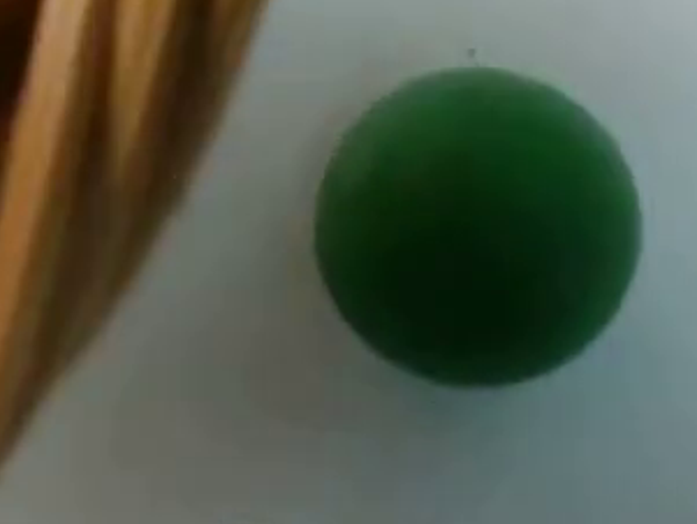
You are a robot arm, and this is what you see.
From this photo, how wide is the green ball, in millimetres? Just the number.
44
